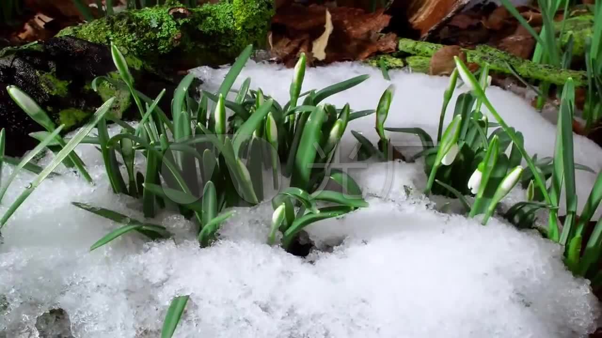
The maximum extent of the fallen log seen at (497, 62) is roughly 141 millimeters.
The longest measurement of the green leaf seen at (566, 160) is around 79 millimeters.
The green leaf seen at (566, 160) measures 9 millimeters across.
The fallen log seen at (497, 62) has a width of 15 millimeters.
